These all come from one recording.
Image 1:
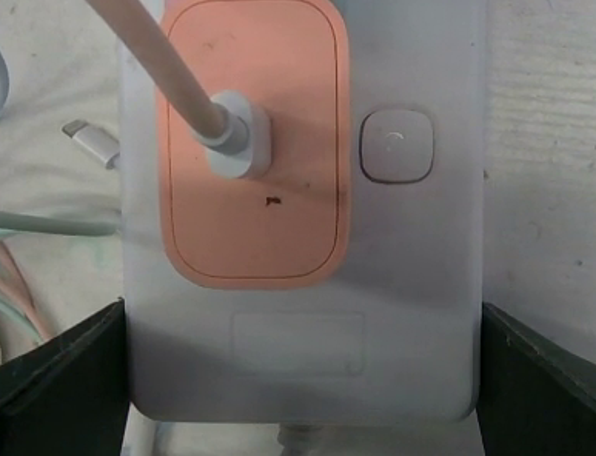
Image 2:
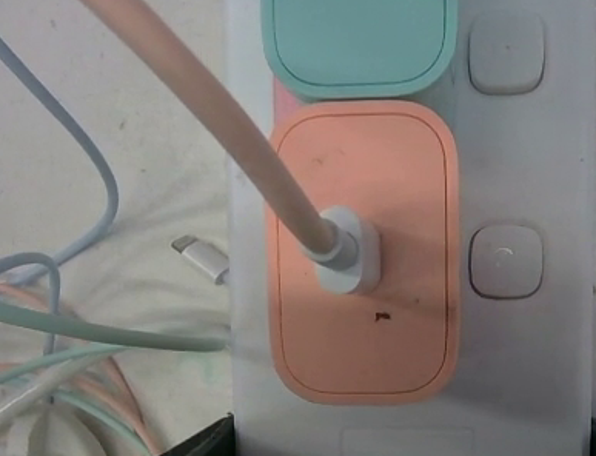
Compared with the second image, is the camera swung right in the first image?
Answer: yes
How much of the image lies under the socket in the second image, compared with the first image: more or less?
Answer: less
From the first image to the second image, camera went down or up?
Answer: up
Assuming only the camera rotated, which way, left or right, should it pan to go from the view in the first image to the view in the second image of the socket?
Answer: left
